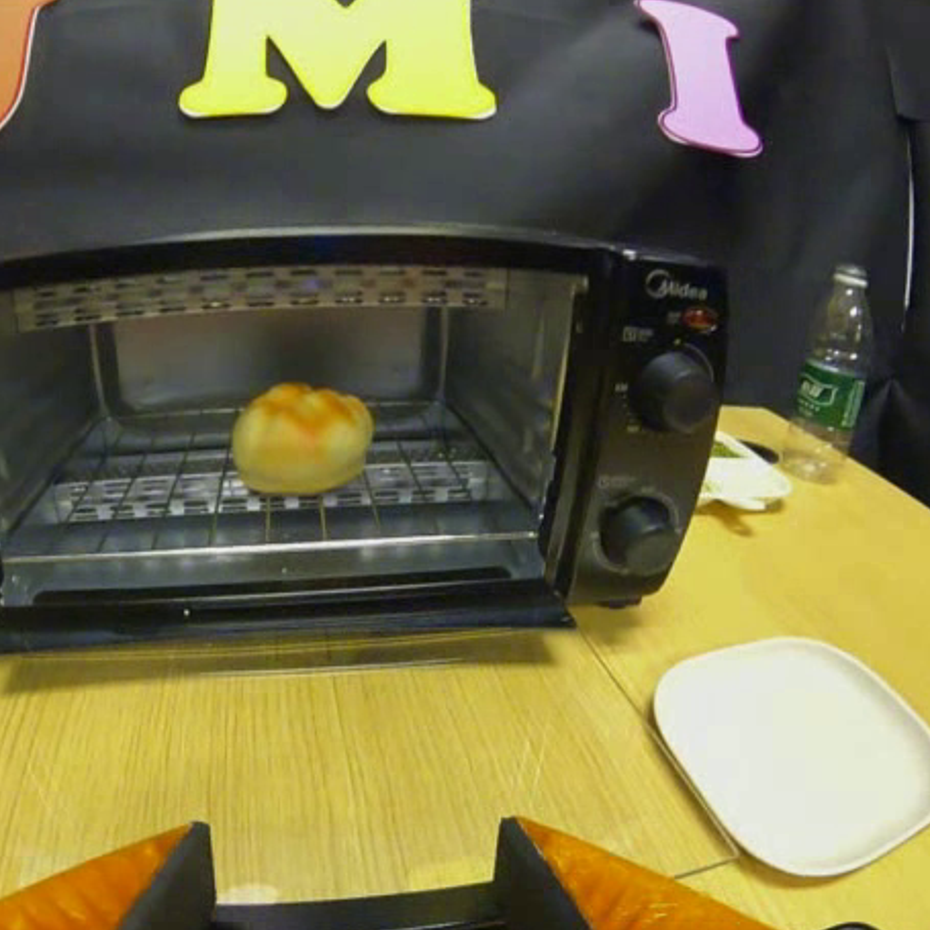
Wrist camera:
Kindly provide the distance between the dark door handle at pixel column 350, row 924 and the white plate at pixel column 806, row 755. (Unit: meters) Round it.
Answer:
Around 0.20 meters, point to point.
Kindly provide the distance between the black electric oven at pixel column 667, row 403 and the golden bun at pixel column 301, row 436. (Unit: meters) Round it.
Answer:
Around 0.16 meters, point to point.
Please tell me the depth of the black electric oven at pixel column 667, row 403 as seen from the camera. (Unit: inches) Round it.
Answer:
The black electric oven at pixel column 667, row 403 sits about 9 inches away.
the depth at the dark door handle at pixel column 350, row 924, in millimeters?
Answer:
Depth: 142 millimeters.
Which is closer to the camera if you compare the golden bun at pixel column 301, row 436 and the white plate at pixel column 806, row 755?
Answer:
The white plate is the nearer one.
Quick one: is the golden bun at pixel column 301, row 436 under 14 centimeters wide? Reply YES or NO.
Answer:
YES.
